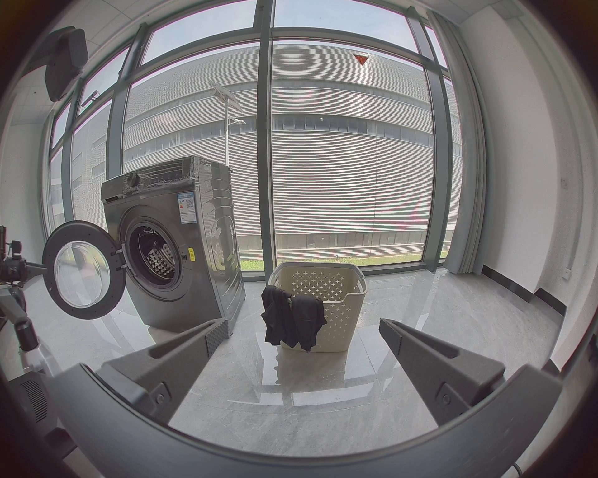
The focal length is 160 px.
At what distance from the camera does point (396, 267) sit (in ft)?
4.337

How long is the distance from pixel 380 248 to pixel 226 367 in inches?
53.79

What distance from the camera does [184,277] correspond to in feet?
1.902

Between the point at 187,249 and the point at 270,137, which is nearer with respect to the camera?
the point at 187,249

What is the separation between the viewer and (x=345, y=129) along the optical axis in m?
1.011

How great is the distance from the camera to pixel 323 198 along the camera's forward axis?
45.64 inches

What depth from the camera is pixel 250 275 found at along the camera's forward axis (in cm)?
125.4

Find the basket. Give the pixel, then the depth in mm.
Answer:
(329,286), 792 mm

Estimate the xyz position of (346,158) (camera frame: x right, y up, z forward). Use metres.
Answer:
(0.343, 0.587, 1.078)

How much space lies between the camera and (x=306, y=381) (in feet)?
1.682

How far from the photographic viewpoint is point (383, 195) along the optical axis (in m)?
1.179

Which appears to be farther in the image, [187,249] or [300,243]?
[300,243]

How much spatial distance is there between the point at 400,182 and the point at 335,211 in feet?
1.989

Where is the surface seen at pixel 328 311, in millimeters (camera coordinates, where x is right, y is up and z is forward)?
(108, -264, 551)

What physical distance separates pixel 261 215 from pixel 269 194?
14.5 centimetres

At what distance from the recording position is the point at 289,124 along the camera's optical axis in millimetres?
980

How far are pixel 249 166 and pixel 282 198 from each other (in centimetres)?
33.5
